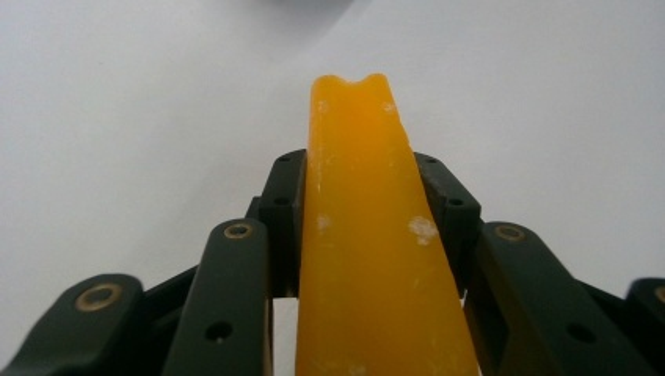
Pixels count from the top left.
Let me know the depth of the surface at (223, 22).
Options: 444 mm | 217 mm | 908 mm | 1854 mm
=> 217 mm
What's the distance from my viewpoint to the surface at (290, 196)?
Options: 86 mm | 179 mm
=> 86 mm
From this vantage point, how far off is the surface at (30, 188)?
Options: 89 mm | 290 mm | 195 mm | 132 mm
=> 195 mm
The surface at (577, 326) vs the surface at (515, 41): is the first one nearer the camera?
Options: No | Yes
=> Yes
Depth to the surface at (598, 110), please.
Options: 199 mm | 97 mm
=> 199 mm
